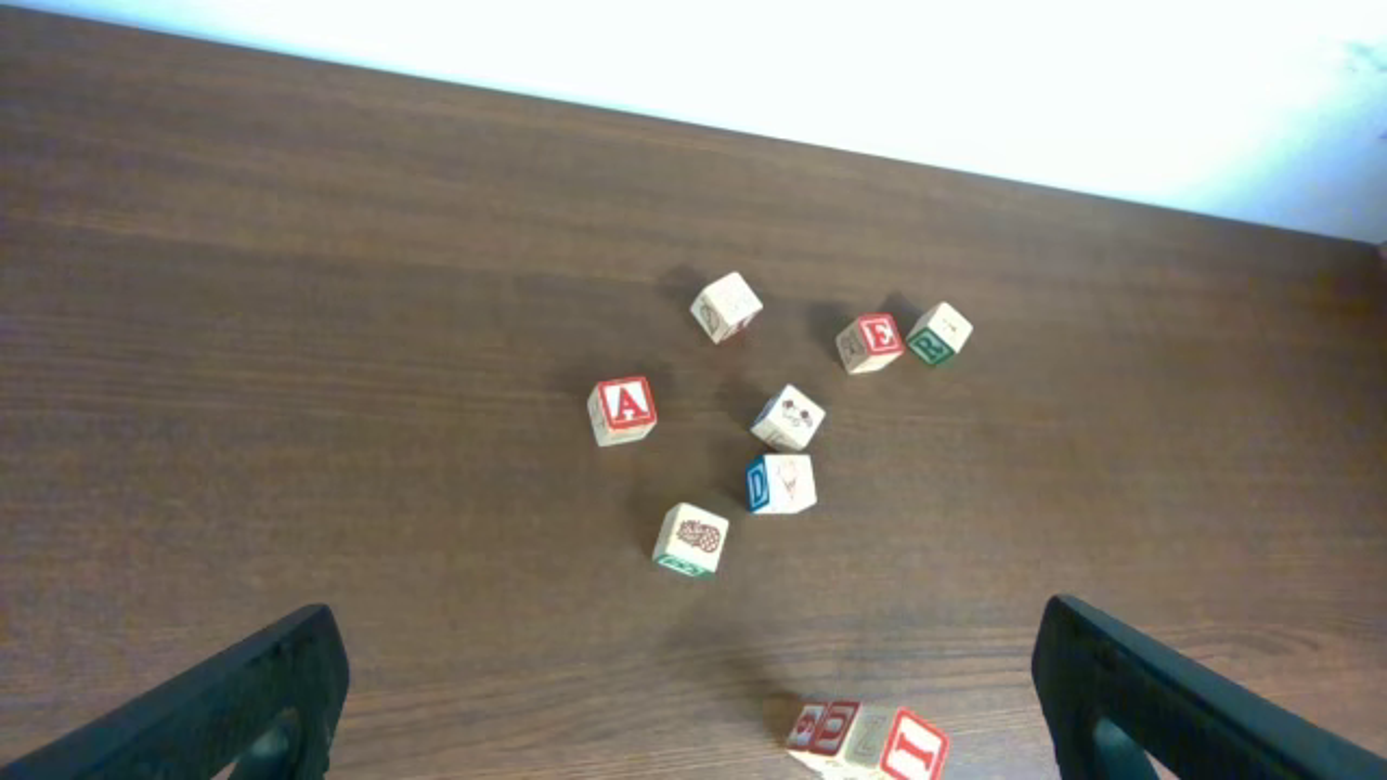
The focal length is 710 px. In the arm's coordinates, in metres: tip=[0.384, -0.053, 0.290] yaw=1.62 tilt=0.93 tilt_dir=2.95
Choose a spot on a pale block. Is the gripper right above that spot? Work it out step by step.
Pale block: at (787, 423)
Spot straight below the gripper: (506, 694)
Gap right in the picture ~ 0.149 m
Gap up in the picture ~ 0.158 m
Picture right, in the arm's axes = (cos(yaw), sin(yaw)) = (cos(1.62), sin(1.62)) = (-0.049, 0.999)
Picture up, in the arm's axes = (-sin(yaw), cos(yaw)) = (-0.999, -0.049)
Move = gap right * picture right + gap up * picture up = 0.149 * (-0.049, 0.999) + 0.158 * (-0.999, -0.049) = (-0.165, 0.141) m
Goal = tip + move = (0.384, -0.053) + (-0.165, 0.141) = (0.219, 0.088) m
Distance to move = sqrt((-0.165)**2 + 0.141**2) = 0.217 m
Lined up (within 0.02 m)? 0.217 >= 0.02, so no
